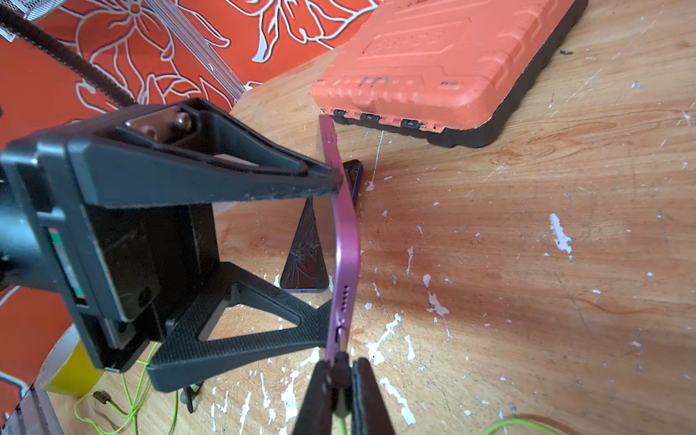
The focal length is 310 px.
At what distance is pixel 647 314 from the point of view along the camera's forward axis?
156 millimetres

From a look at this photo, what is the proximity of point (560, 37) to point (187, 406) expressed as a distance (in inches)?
18.42

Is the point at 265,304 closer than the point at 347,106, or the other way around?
the point at 265,304

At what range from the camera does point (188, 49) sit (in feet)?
2.48

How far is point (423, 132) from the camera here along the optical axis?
29.5 centimetres

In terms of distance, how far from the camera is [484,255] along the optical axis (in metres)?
0.22

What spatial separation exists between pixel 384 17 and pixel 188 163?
39.8 centimetres

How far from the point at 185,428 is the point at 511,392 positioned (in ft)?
0.93

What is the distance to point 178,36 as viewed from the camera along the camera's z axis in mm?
734

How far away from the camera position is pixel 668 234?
16.7 centimetres

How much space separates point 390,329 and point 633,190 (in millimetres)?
175

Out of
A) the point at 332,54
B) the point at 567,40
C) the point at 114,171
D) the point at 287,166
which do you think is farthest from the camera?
the point at 332,54

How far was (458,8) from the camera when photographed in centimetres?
30.9

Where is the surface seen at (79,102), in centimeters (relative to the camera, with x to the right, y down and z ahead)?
(-53.7, -21.5, 59.0)

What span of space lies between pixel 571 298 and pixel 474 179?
109 millimetres

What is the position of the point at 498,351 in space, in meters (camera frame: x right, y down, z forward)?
(0.088, 0.072, 0.183)

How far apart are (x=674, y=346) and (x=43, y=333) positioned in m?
0.83

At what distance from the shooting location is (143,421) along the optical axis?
0.33 meters

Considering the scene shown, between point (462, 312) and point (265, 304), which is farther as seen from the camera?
point (462, 312)

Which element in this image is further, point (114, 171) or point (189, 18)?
point (189, 18)

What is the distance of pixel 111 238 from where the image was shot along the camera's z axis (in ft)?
0.37

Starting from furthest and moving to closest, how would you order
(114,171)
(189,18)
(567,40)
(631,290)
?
(189,18) > (567,40) > (631,290) > (114,171)

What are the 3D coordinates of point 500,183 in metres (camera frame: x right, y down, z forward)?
(0.119, -0.025, 0.240)
